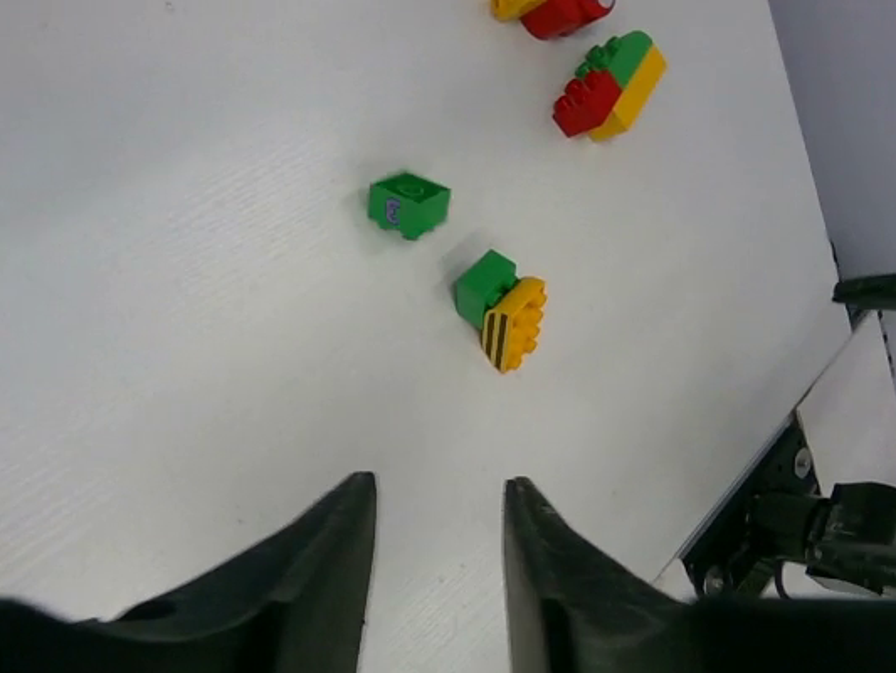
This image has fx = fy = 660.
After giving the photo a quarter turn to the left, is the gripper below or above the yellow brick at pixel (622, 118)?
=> Below.
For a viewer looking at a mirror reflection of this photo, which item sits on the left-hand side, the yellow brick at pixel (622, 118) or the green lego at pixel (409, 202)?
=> The yellow brick.
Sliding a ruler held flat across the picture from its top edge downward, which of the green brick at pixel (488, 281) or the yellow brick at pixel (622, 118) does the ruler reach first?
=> The yellow brick.
